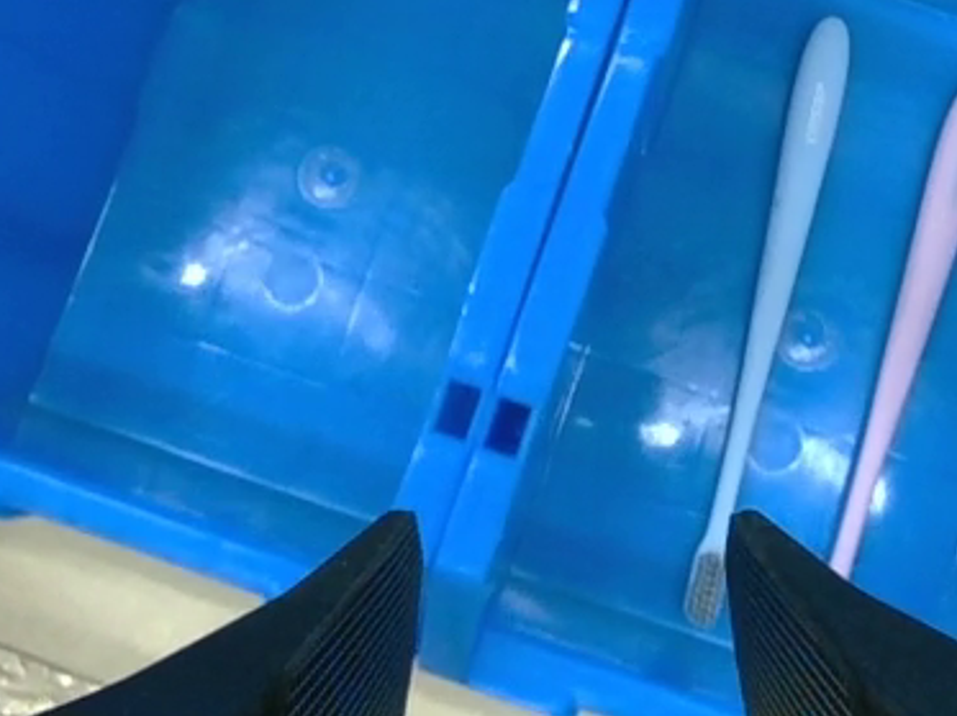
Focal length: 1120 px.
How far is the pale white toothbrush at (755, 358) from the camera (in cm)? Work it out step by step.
Real span ~ 18.2 cm
Opposite edges: (694, 621), (836, 19)
Span in the image = sqrt((836 - 694)**2 + (621 - 19)**2) = 619 px
Depth = focal length * real span / span in the image = 1120 * 18.2 / 619 = 32.9 cm
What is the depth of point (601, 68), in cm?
23.3
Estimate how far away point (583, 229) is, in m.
0.228
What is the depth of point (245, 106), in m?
0.342
